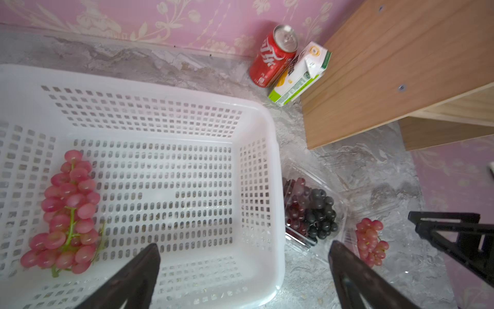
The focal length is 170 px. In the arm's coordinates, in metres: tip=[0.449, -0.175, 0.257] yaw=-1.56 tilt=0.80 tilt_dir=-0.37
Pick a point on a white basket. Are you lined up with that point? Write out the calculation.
White basket: pixel (181, 149)
Spot straight below the gripper: (198, 217)
Offset right in the picture ~ -0.039 m
Offset up in the picture ~ 0.111 m
Picture right, in the arm's axes = (cos(yaw), sin(yaw)) = (cos(-1.56), sin(-1.56)) = (0.011, -1.000)
Picture up, in the arm's axes = (-sin(yaw), cos(yaw)) = (1.000, 0.011)
Move = offset right * picture right + offset up * picture up = -0.039 * (0.011, -1.000) + 0.111 * (1.000, 0.011) = (0.111, 0.040) m
New position = tip + move = (0.449, -0.175) + (0.111, 0.040) = (0.560, -0.135) m
Length of the move = sqrt(0.111**2 + 0.040**2) = 0.118 m
Lined up (within 0.02 m)? 0.118 >= 0.02, so no
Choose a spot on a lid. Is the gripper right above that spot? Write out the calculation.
Lid: pixel (283, 33)
Spot straight below the gripper: (198, 217)
Offset right in the picture ~ 0.121 m
Offset up in the picture ~ 0.301 m
Picture right, in the arm's axes = (cos(yaw), sin(yaw)) = (cos(-1.56), sin(-1.56)) = (0.011, -1.000)
Picture up, in the arm's axes = (-sin(yaw), cos(yaw)) = (1.000, 0.011)
Move = offset right * picture right + offset up * picture up = 0.121 * (0.011, -1.000) + 0.301 * (1.000, 0.011) = (0.302, -0.118) m
New position = tip + move = (0.449, -0.175) + (0.302, -0.118) = (0.751, -0.293) m
Length of the move = sqrt(0.302**2 + (-0.118)**2) = 0.324 m
Lined up (within 0.02 m)? 0.324 >= 0.02, so no
